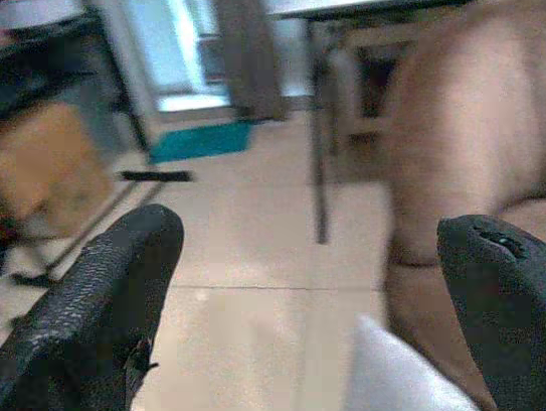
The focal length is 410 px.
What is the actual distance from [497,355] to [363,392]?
21.98 inches

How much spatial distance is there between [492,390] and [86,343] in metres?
0.076

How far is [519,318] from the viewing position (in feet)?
0.232

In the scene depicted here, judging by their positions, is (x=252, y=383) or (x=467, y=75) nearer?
(x=467, y=75)

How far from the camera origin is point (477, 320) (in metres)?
0.085

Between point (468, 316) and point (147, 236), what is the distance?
2.76 inches

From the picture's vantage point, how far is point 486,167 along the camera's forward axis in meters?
0.646

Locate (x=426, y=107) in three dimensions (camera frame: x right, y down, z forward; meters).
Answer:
(0.225, -0.144, 0.594)

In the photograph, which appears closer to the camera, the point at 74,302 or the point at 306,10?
the point at 74,302

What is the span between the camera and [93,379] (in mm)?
63

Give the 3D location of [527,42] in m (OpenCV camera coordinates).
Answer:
(0.422, -0.270, 0.667)

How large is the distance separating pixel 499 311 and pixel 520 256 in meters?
0.011

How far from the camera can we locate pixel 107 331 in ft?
0.213

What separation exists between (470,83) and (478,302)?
63.9 centimetres

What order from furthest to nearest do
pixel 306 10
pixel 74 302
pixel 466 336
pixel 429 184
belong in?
pixel 306 10
pixel 429 184
pixel 466 336
pixel 74 302

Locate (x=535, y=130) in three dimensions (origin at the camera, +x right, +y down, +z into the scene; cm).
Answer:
(44.7, -12.8, 68.8)

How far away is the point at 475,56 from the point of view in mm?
643

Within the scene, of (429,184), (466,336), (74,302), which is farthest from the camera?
(429,184)

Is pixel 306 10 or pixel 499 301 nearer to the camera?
pixel 499 301

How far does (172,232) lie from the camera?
0.307 feet

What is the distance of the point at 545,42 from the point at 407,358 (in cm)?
55.8

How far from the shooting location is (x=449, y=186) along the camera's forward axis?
58.7cm

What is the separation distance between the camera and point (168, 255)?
9.1 centimetres
